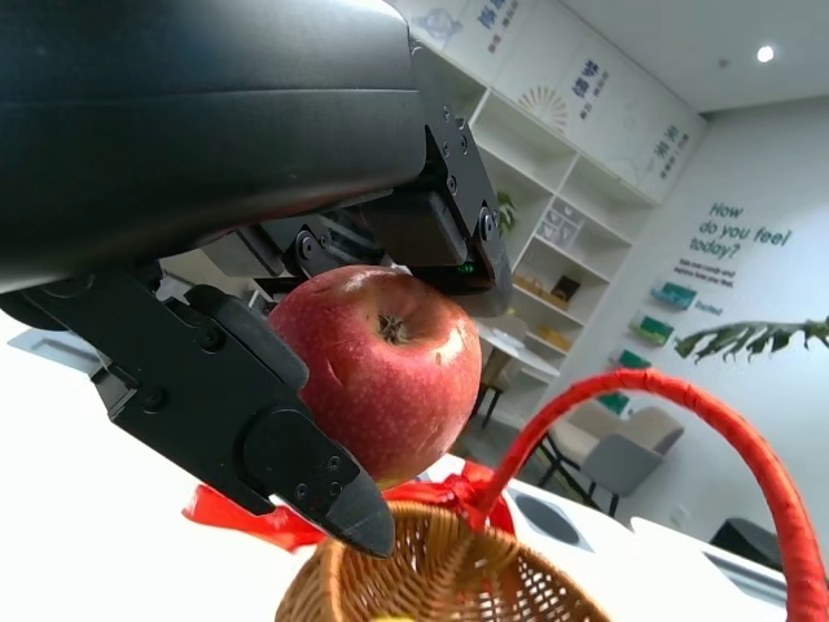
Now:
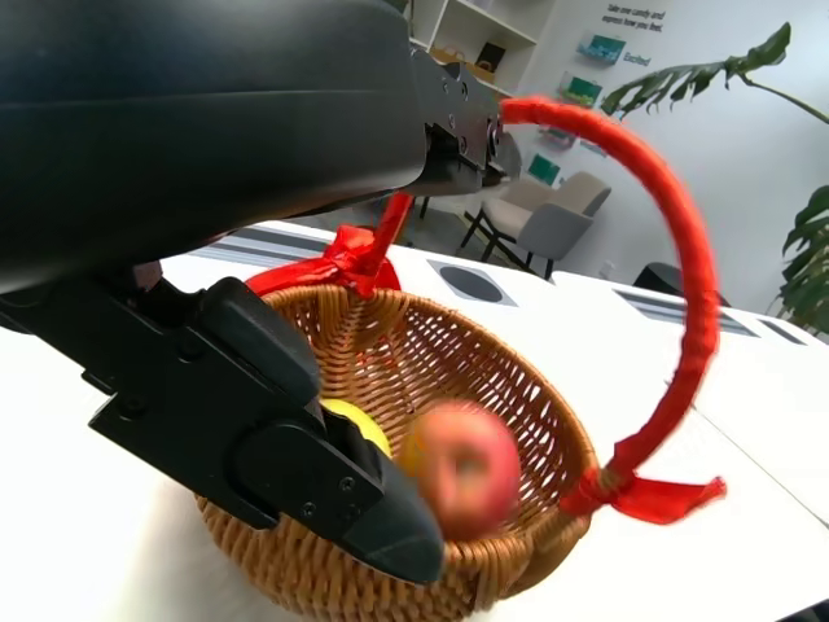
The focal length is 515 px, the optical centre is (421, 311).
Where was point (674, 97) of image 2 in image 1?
[751, 350]
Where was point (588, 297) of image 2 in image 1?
[673, 554]
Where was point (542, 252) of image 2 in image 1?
[607, 484]
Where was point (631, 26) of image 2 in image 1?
[702, 279]
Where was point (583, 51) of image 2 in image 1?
[655, 294]
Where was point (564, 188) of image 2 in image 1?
[633, 420]
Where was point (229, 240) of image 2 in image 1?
hidden
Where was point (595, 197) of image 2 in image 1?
[666, 435]
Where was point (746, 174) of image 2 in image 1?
out of view
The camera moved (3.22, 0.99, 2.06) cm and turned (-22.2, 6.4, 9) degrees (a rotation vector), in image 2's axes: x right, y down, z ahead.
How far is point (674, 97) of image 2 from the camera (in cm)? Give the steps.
Match in image 1: (751, 350)
Lens distortion: small
Corrected for the turn = (751, 350) rotated by (22.2, -6.4, -9) degrees = (679, 100)
Parallax in x = 679 - 674 = 5 px, too small to triangulate
Estimated depth: about 177.6 cm
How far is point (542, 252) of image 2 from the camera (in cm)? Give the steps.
Match in image 1: (607, 484)
Lens distortion: small
Corrected for the turn = (607, 484) rotated by (22.2, -6.4, -9) degrees = (545, 252)
Parallax in x = 545 - 542 = 3 px, too small to triangulate
Estimated depth: about 292.6 cm
